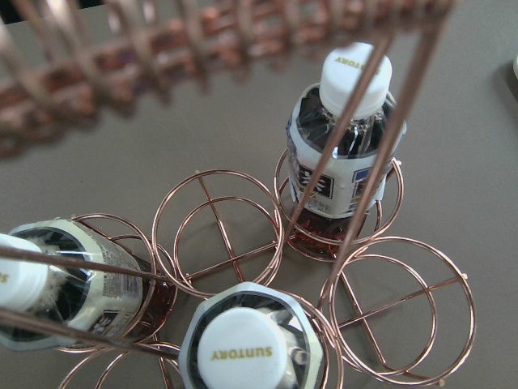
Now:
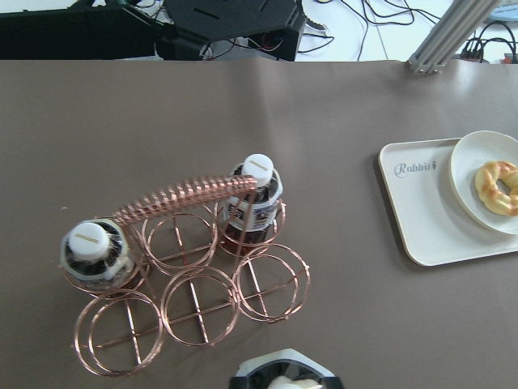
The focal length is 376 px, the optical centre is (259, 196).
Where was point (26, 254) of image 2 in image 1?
hidden
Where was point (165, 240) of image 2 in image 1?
[205, 243]
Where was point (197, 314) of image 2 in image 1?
hidden
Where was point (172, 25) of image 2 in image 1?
out of view
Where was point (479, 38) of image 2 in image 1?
out of view
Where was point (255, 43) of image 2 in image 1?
out of view
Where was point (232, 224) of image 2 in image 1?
[310, 208]
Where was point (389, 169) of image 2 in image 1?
out of view
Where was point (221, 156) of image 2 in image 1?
[270, 109]
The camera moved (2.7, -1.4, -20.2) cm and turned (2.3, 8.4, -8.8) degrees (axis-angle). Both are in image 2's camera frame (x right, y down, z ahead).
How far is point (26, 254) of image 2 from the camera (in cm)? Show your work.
Same point in image 1: hidden, so can't triangulate
Depth by eye ≈ 50.5 cm
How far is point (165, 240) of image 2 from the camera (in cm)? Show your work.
Same point in image 1: (205, 243)
Lens distortion: small
Corrected for the turn = (205, 243) rotated by (-2.3, -8.4, 8.8) degrees = (139, 247)
Shift in x = 139 - 165 = -26 px
Pixels from centre = 139 - 259 = -120 px
Depth = (focal length · move right - pixels from centre · move ahead) / shift = (376 · 2.7 - (-120) · (-20.2)) / (-26) = (1015.2 - 2424) / (-26) = -1408.8 / (-26) = 54.2 cm
